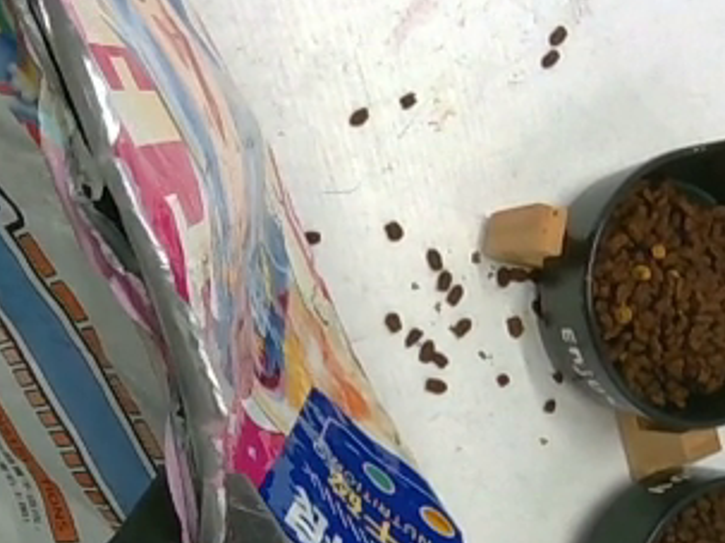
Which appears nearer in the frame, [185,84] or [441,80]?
[185,84]

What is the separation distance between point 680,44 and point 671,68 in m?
0.01

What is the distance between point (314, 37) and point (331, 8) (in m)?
0.02

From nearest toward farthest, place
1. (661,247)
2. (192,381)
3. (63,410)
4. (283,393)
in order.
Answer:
(192,381) < (63,410) < (283,393) < (661,247)

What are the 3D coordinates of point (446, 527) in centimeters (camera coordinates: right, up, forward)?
(2.2, -6.9, 25.5)

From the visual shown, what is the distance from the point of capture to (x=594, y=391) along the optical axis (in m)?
0.48

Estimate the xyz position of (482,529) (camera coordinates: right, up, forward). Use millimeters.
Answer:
(57, -125, 456)

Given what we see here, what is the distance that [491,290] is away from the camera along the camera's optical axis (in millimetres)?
466

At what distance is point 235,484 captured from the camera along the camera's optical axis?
12.9cm

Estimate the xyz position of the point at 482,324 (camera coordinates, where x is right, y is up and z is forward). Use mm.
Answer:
(56, -26, 463)

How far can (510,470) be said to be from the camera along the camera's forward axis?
18.26 inches

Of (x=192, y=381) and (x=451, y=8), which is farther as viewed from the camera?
(x=451, y=8)

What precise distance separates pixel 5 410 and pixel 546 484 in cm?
35.0

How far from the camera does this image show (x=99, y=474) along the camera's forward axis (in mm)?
157

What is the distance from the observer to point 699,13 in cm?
52.5

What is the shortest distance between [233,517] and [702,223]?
1.307ft

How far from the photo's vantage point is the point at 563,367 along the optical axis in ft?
1.53

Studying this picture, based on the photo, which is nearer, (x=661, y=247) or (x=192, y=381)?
(x=192, y=381)

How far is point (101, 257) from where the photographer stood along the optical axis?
0.12 m

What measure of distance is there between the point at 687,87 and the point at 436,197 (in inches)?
6.08

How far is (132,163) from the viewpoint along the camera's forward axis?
4.60 inches

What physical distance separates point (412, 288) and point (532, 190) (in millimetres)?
80

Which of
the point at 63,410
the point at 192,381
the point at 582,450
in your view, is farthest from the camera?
the point at 582,450
